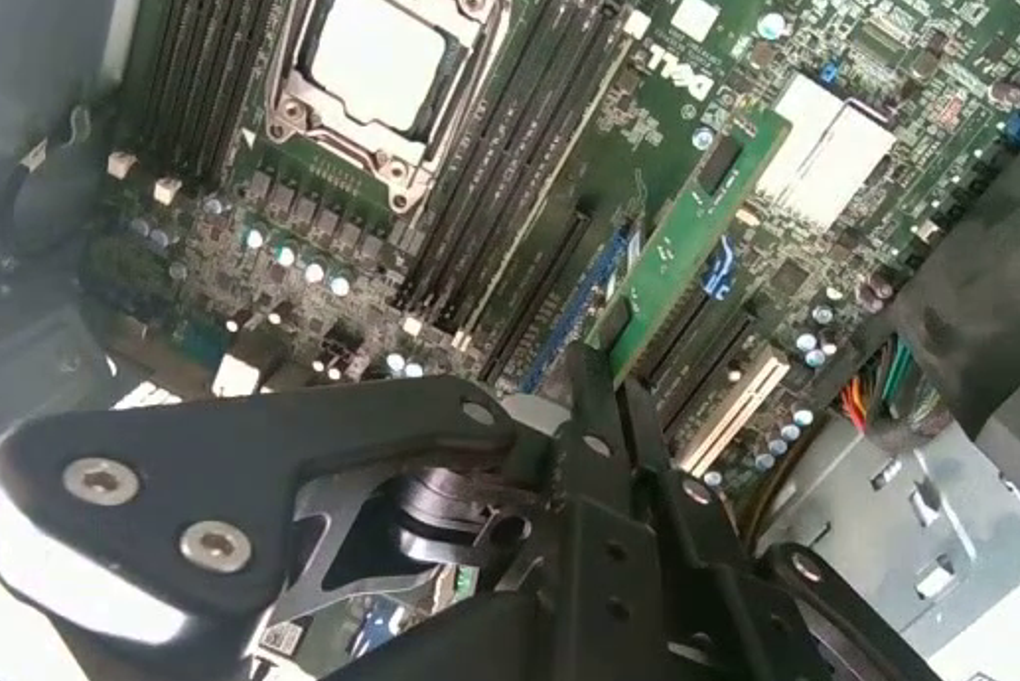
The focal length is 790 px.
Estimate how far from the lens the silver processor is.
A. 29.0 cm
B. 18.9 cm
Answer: A. 29.0 cm
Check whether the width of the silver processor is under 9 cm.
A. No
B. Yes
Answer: B. Yes
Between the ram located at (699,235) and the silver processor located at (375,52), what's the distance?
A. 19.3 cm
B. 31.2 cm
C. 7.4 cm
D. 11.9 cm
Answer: A. 19.3 cm
